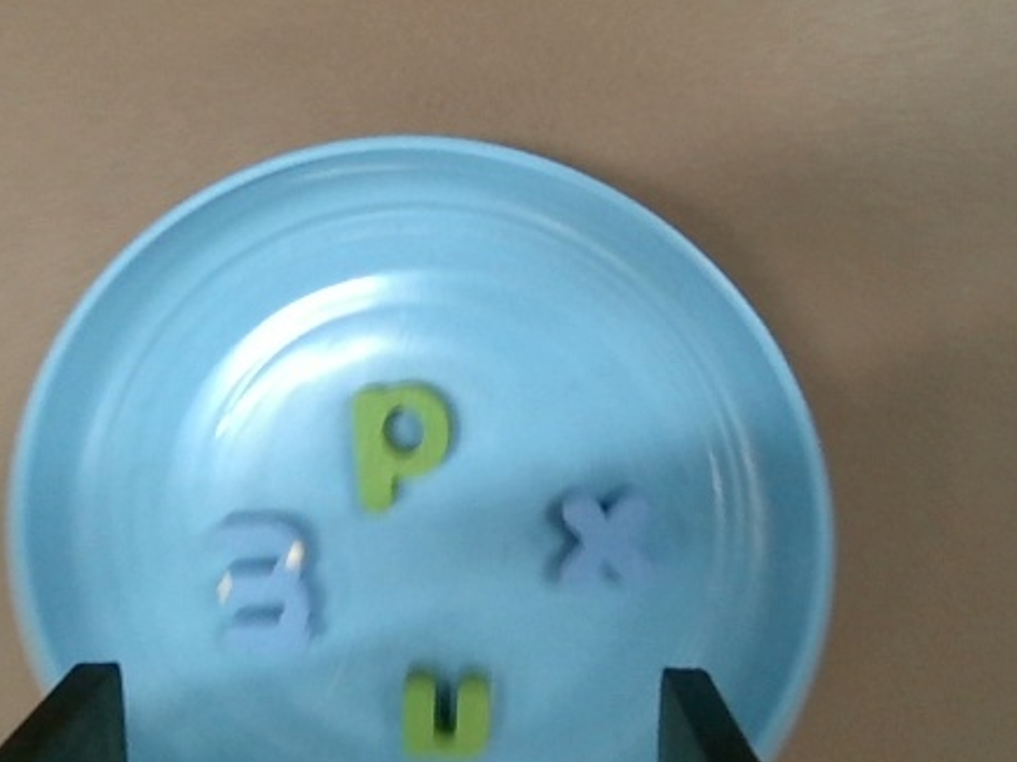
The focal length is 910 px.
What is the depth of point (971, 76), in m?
0.221
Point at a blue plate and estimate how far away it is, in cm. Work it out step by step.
Pixel: (411, 423)
Opposite edges: (12, 529), (830, 529)
Size in pixels = 830 - 12 = 818 px
Actual size ≈ 19.8 cm
Depth = focal length · actual size / size in pixels = 910 · 19.8 / 818 = 22.0 cm
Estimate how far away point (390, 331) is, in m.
0.235
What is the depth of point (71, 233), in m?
0.243
